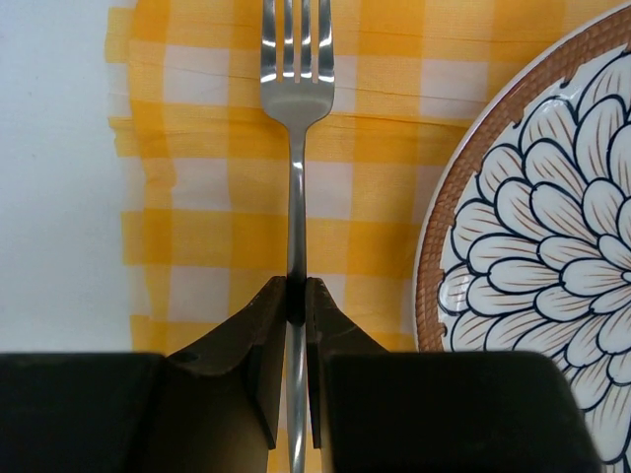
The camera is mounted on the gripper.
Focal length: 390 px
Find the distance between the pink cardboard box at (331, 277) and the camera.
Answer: No pink cardboard box in view, so I can't say.
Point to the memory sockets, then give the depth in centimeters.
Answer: I can't tell, because I don't see any memory sockets.
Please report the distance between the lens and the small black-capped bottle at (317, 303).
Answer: There isn't a small black-capped bottle in this view.
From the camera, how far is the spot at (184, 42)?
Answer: 16 centimeters
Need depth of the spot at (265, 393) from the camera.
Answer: 9 centimeters
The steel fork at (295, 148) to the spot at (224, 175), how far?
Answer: 4 centimeters
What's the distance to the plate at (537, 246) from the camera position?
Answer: 16 centimeters
